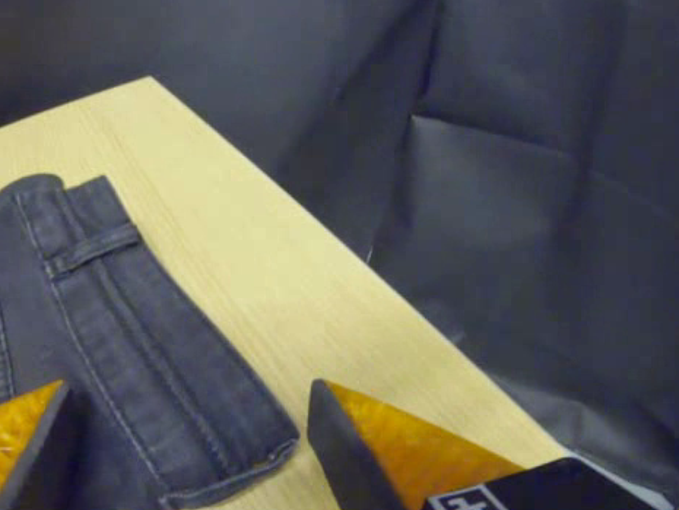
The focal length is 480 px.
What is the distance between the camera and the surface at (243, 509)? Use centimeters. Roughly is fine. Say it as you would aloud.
Twelve centimetres.
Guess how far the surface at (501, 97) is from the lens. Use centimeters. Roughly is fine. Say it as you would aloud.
Fifty-eight centimetres.
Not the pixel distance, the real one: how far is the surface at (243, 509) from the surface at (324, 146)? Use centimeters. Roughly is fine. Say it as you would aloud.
Fifty-two centimetres.
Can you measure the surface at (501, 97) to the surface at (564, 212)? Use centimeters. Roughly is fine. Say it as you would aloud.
Twenty-one centimetres.
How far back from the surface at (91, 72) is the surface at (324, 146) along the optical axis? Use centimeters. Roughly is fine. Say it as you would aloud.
Twenty-two centimetres.
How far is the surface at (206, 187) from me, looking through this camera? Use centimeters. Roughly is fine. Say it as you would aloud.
Twenty-four centimetres.
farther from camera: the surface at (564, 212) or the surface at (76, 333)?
The surface at (564, 212).
